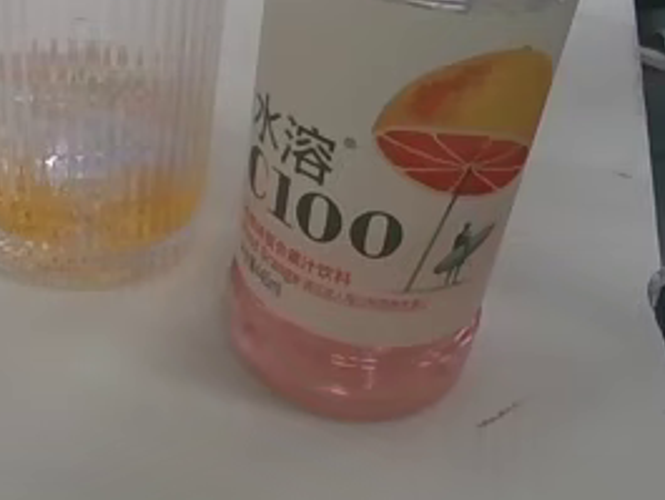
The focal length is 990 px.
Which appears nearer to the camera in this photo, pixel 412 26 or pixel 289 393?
pixel 412 26

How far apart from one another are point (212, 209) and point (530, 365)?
0.101 meters

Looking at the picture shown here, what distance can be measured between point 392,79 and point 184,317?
0.107 meters

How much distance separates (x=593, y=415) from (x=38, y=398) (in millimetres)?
135

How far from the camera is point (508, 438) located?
243mm

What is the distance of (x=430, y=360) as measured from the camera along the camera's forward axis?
0.218 metres

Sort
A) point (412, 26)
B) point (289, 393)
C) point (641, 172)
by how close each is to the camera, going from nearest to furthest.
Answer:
point (412, 26) → point (289, 393) → point (641, 172)

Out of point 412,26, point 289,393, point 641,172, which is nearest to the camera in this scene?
point 412,26

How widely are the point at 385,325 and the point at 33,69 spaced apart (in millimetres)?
100

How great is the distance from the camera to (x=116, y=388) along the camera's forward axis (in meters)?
0.235

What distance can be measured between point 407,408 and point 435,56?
8.8 cm

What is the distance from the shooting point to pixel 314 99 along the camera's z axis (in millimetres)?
183

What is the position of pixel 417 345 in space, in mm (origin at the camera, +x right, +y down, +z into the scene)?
(18, 20, 212)

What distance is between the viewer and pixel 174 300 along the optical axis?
0.262 m

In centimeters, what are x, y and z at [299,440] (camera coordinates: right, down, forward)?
(-0.8, 4.4, 23.1)

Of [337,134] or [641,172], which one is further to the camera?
[641,172]

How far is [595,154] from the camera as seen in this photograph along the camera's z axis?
0.355 m

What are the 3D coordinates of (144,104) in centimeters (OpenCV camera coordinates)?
(-4.5, -3.5, 23.3)

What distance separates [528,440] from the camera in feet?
0.798

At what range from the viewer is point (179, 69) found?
0.232 metres

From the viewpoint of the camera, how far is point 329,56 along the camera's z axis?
17.7 cm

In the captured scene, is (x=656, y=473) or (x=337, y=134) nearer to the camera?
(x=337, y=134)

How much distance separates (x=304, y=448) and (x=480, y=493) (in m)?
0.040
